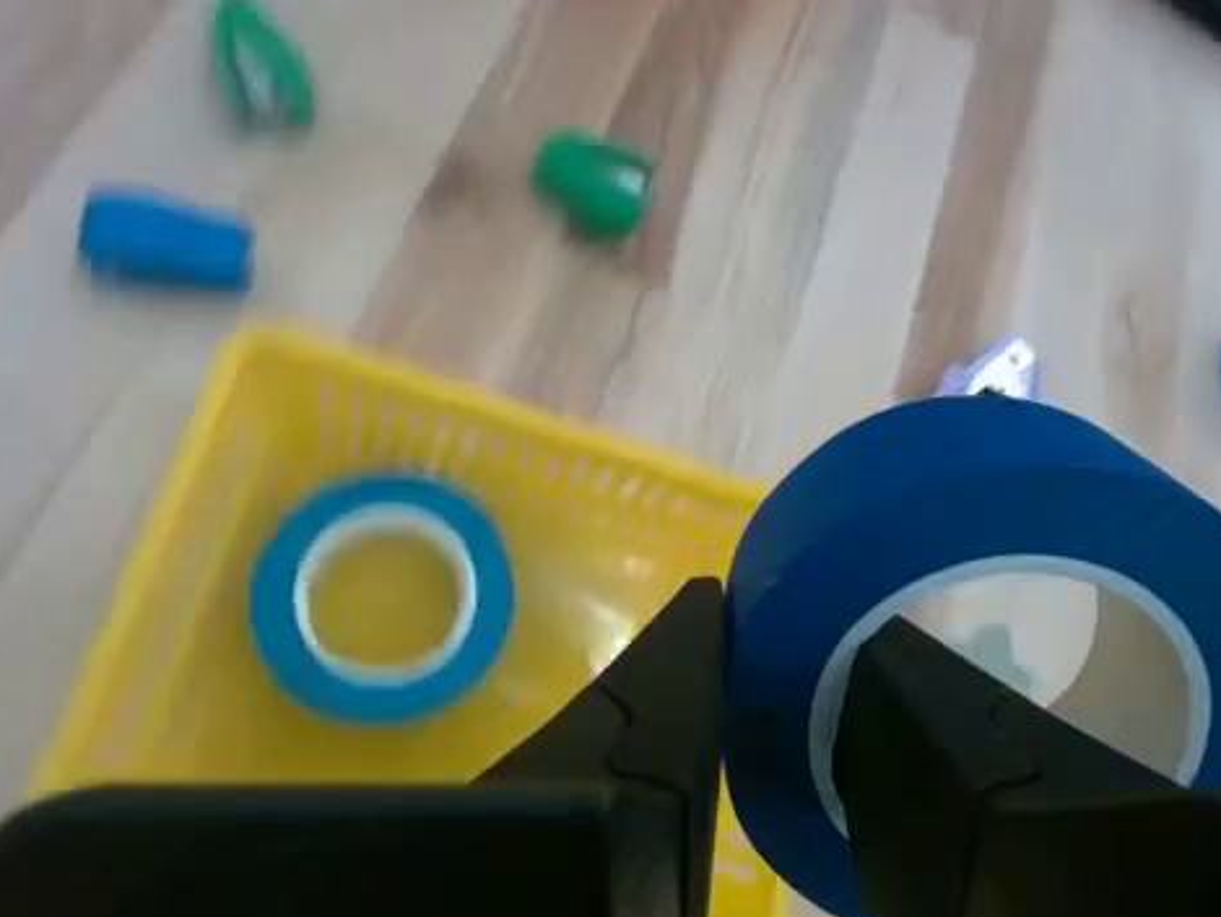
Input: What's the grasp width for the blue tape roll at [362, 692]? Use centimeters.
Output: around 6.0 centimeters
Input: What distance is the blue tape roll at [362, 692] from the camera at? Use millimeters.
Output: around 198 millimeters
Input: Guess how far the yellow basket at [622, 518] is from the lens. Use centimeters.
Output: around 23.8 centimeters
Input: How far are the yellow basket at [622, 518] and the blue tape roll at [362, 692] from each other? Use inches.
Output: around 3.2 inches
